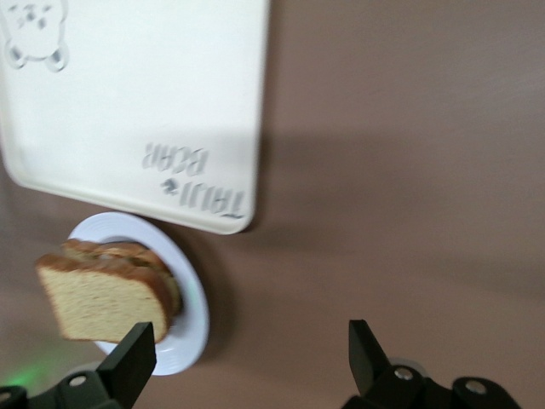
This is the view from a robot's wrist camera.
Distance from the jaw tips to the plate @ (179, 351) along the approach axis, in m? 0.221
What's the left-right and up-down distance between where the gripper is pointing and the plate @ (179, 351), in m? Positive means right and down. (-0.103, 0.144)
